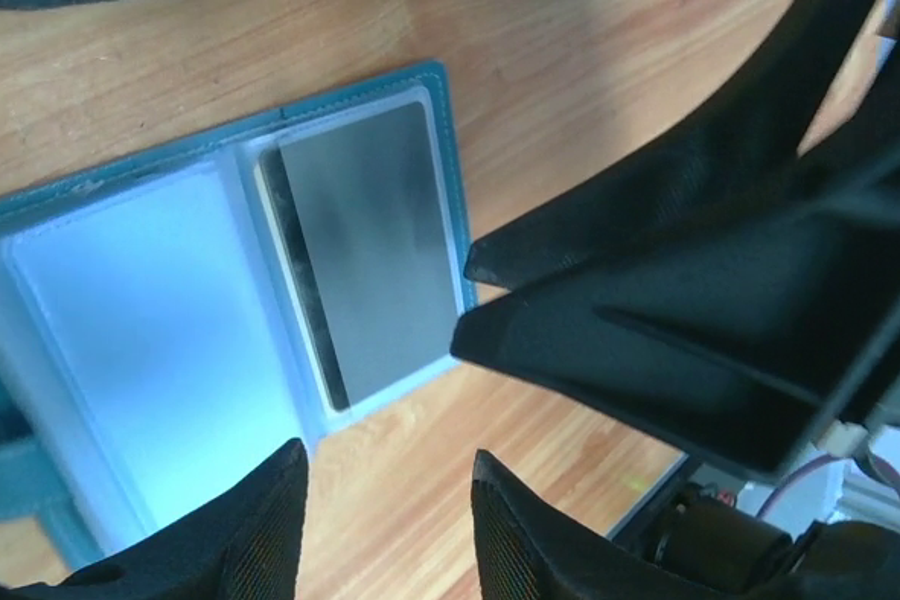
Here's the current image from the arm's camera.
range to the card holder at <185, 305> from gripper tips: 2.5 inches
